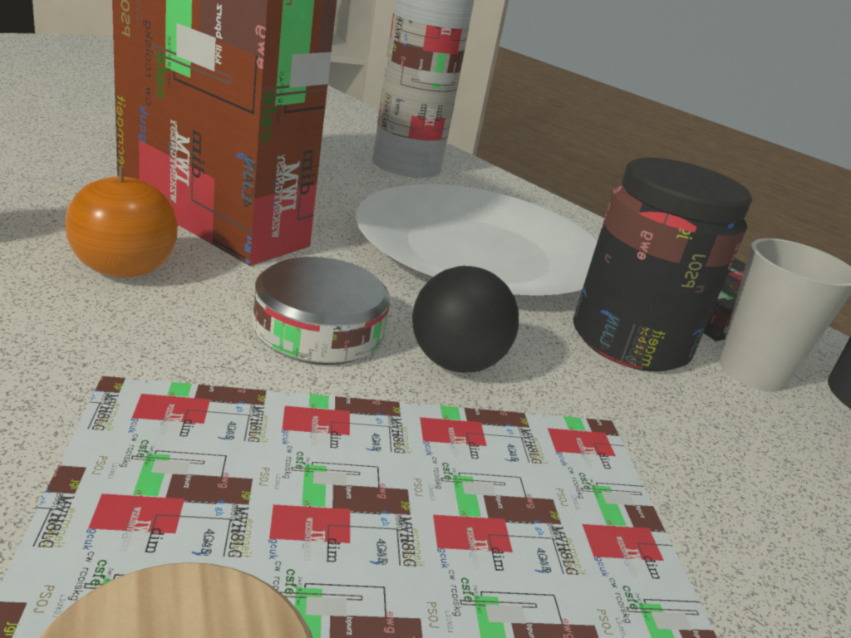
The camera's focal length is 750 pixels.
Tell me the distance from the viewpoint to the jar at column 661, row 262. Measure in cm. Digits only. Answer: 47.7
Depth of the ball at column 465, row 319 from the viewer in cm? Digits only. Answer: 43.7
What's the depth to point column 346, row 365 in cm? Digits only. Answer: 46.3
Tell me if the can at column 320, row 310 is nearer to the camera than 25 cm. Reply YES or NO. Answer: NO
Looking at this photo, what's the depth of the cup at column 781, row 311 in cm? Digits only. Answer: 49.2
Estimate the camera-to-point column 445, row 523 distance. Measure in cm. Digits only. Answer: 36.1
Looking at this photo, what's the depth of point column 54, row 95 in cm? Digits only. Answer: 81.1
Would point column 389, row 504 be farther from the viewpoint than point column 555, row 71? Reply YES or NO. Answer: NO
